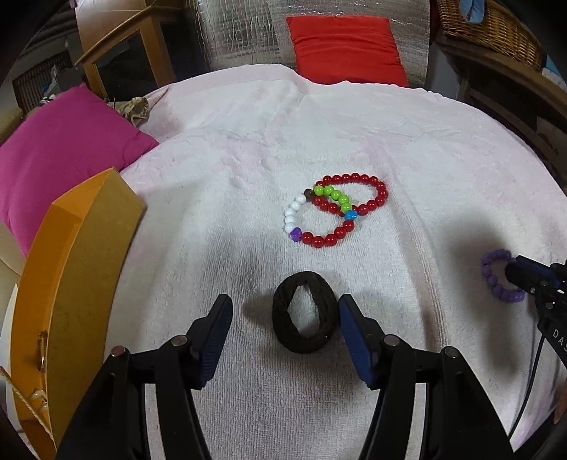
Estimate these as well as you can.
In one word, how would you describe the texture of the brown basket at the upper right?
Woven

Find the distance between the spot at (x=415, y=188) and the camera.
Around 177 mm

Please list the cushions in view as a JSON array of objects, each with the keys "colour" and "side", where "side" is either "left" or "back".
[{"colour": "magenta", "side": "left"}, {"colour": "red", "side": "back"}]

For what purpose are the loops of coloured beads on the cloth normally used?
Wearing as jewellery

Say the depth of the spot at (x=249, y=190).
Around 205 mm

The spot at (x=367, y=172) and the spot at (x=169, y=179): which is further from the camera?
The spot at (x=169, y=179)

